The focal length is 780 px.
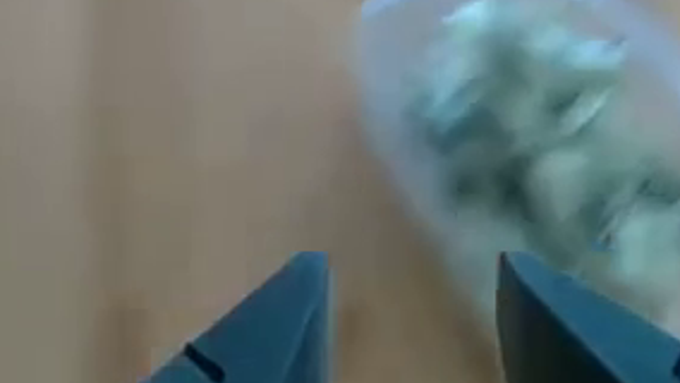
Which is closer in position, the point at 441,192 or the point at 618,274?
the point at 618,274

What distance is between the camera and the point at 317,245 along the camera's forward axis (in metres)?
0.254

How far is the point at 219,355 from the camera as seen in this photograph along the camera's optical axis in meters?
0.074

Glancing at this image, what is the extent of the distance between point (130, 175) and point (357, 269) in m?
0.081

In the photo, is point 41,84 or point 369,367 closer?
point 369,367

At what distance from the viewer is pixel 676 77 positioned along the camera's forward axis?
296 millimetres

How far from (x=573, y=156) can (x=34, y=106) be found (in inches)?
7.02

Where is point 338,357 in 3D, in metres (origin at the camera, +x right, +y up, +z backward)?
(0.000, -0.050, -0.238)

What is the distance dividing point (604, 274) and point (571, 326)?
0.423ft

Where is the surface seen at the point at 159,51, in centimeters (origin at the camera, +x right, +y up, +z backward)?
(-6.5, 5.1, -28.3)

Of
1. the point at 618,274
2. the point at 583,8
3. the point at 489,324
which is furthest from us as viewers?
the point at 583,8

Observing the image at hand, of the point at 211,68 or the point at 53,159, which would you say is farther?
the point at 211,68

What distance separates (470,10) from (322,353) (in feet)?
0.594

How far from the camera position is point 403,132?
24.4cm

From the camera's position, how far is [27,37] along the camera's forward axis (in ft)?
0.921

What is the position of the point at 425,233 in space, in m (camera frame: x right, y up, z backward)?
(0.028, -0.014, -0.259)

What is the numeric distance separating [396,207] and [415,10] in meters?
0.065

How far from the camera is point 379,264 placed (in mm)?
253

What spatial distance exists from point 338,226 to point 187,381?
190 mm

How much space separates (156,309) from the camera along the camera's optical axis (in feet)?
0.785

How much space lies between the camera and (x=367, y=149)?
272 millimetres

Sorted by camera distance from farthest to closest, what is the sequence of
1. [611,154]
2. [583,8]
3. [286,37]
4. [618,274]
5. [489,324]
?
[286,37]
[583,8]
[489,324]
[611,154]
[618,274]

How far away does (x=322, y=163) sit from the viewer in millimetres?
268
